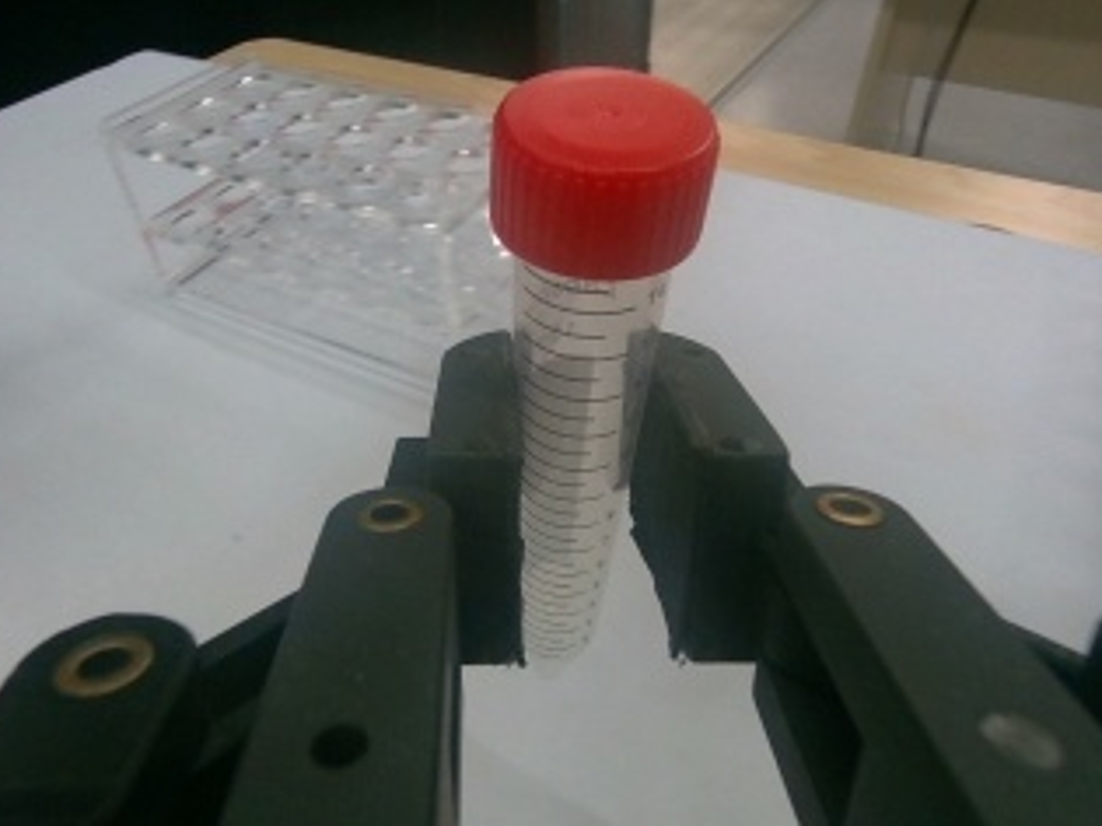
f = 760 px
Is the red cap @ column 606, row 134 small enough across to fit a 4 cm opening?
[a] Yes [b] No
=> [a]
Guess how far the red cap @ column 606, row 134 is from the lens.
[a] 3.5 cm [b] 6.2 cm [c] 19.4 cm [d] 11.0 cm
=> [b]
